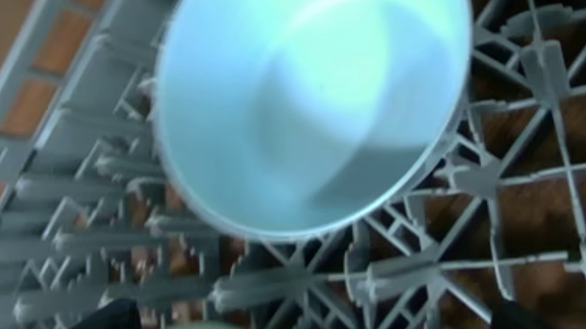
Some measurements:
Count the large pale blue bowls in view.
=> one
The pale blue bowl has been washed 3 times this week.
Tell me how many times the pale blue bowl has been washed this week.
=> The pale blue bowl has been washed 3 times this week.
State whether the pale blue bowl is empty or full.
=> The pale blue bowl is empty.
Please report the distance between the lens and the point at (130, 206). (in inches)
=> 15 inches.
In terms of distance to the camera, which is greater: the point at (112, 221) or the point at (317, 82)?
=> The point at (112, 221).
How far away from the viewer does the blue bowl at (313, 64) sit, in inches?
=> 8 inches.
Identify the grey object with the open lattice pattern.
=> a grey plastic rack or crate
